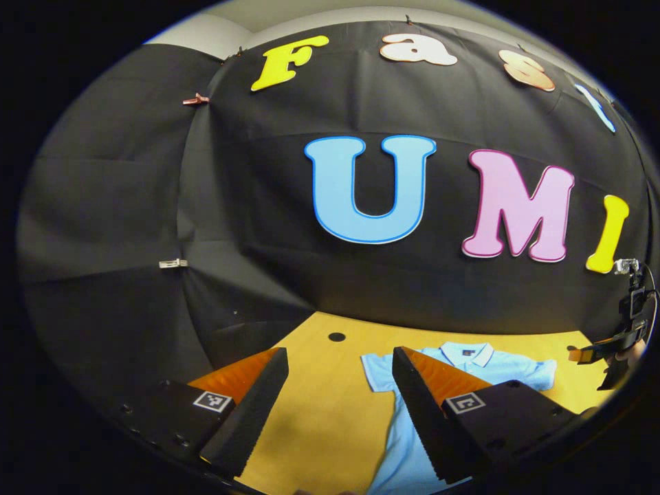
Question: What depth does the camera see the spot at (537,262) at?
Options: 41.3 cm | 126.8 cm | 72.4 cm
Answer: 41.3 cm

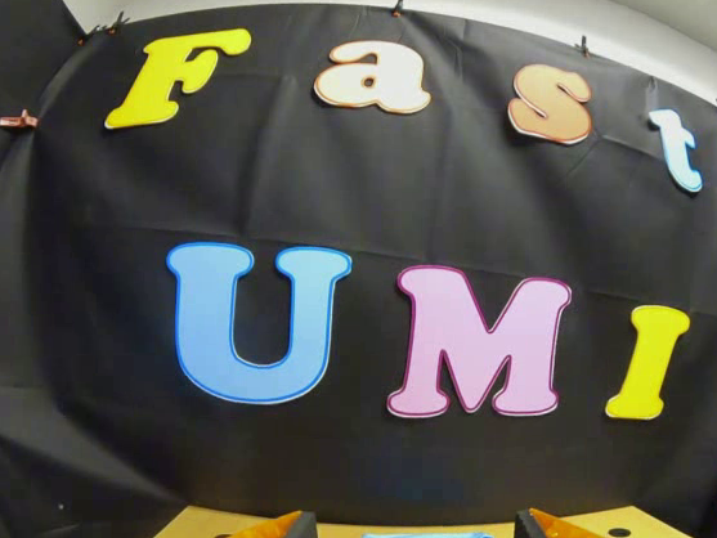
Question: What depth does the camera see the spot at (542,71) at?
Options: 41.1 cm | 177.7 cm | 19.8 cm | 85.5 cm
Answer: 85.5 cm

